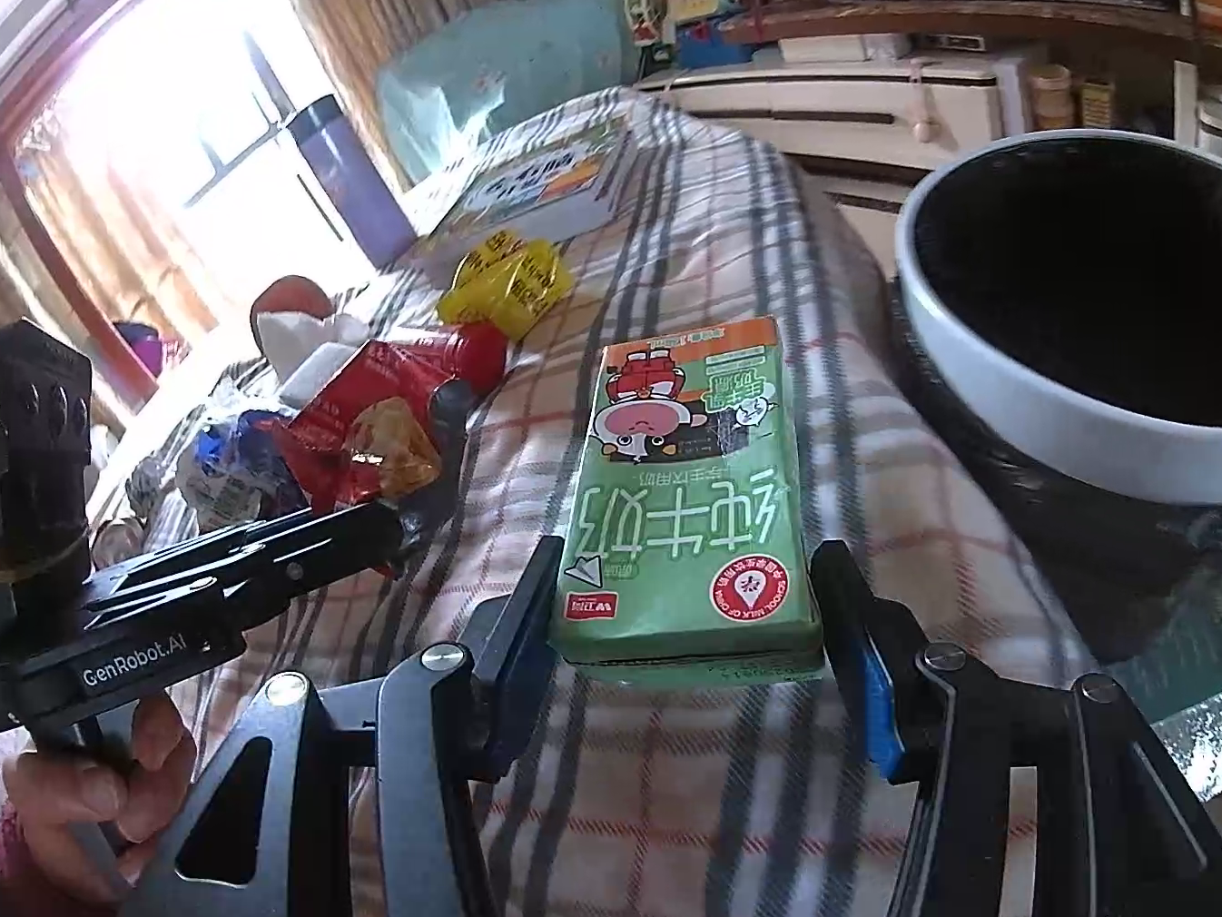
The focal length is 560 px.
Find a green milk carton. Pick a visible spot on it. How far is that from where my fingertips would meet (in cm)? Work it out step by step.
Where the fingertips would meet: pixel (690, 557), depth: about 12.9 cm
Green milk carton: pixel (691, 487), depth: about 9.7 cm
Forward = object depth - fingertip depth = 9.7 - 12.9 = -3.2 cm
Right of the fingertips: about 0.0 cm
Down from the fingertips: about -2.2 cm
Straight-line distance = sqrt(forward^2 + right^2 + down^2) = sqrt((-3.2)^2 + 0.0^2 + (-2.2)^2) = 3.9 cm
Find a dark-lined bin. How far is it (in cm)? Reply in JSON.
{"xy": [1122, 455], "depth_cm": 11.1}
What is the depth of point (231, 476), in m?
0.203
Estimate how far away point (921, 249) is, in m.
0.191
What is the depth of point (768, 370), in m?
0.117
